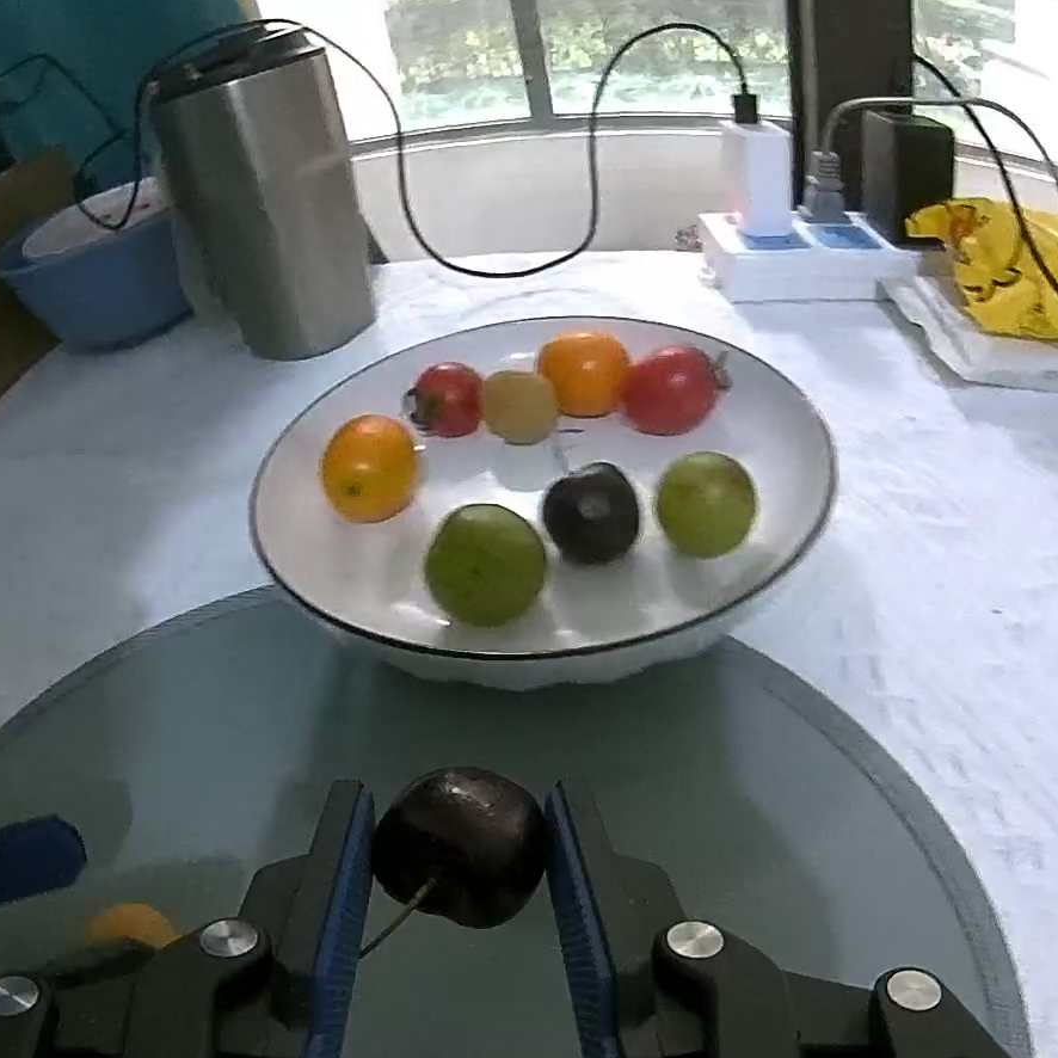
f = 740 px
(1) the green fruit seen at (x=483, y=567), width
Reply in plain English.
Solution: Width-wise, the green fruit seen at (x=483, y=567) comes in at 3.0 cm.
